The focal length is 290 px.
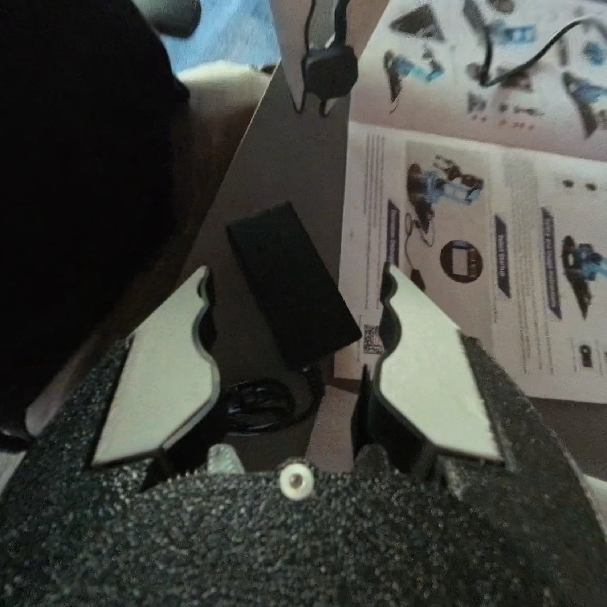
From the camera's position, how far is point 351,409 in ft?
0.634

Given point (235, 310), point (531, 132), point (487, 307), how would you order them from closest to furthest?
point (235, 310)
point (487, 307)
point (531, 132)

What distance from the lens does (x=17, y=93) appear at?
159mm

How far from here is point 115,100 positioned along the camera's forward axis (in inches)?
8.55

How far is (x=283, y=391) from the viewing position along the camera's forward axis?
0.180 metres

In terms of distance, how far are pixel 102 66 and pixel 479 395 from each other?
0.297 metres

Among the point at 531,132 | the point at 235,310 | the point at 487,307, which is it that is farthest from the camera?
the point at 531,132

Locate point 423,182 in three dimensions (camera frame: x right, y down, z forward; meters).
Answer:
(0.098, -0.100, 0.238)

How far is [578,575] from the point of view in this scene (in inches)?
1.81

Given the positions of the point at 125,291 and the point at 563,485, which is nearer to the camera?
the point at 563,485

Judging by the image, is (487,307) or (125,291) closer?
(487,307)

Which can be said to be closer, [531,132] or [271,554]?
[271,554]

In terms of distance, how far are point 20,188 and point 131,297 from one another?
139 millimetres

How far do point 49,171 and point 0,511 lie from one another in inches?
8.54

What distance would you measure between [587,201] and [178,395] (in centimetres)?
34.5

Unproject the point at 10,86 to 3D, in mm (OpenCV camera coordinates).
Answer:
(-162, -120, 156)

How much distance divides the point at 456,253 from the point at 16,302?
0.324 m

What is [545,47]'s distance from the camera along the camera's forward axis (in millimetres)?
286

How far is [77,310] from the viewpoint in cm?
25.7

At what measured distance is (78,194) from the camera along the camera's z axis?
0.212 m

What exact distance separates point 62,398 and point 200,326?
0.920ft

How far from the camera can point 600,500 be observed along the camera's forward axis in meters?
0.199

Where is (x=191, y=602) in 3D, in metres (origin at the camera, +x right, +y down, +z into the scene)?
(-0.015, 0.040, 0.040)
